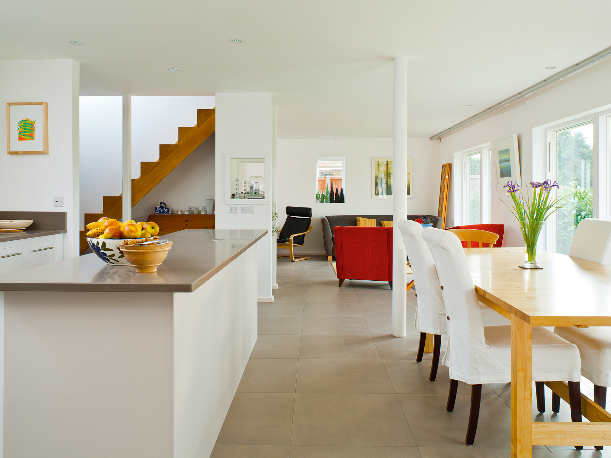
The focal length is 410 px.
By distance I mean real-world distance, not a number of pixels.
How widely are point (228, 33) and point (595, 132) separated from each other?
3.69 metres

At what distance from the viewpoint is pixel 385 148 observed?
8.98 meters

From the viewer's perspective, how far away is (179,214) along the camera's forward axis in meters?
6.84

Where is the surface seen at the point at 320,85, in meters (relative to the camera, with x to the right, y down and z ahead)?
(0.16, -1.56, 4.52)

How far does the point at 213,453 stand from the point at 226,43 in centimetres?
287

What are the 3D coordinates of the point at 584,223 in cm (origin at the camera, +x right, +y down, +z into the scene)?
(195, -3, 292)

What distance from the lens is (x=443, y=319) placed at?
2547mm

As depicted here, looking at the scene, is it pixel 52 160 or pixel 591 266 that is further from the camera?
pixel 52 160

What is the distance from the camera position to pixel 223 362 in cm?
207

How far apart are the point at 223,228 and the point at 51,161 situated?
1.89 m

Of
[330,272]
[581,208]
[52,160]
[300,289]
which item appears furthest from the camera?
[330,272]

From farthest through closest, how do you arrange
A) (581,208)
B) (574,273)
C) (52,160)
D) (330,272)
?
(330,272) > (581,208) > (52,160) > (574,273)

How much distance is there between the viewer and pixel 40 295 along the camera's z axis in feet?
4.51

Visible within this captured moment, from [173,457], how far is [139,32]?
292cm

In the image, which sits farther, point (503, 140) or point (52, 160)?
point (503, 140)

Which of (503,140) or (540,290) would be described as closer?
(540,290)

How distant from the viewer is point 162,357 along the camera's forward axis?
1369 mm

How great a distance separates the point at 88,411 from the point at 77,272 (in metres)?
0.48

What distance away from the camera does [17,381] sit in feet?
4.50

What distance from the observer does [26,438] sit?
4.52ft

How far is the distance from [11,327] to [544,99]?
17.6 ft

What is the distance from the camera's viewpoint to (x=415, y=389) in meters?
2.57

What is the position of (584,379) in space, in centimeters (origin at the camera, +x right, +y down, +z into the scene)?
(184, 99, 276)
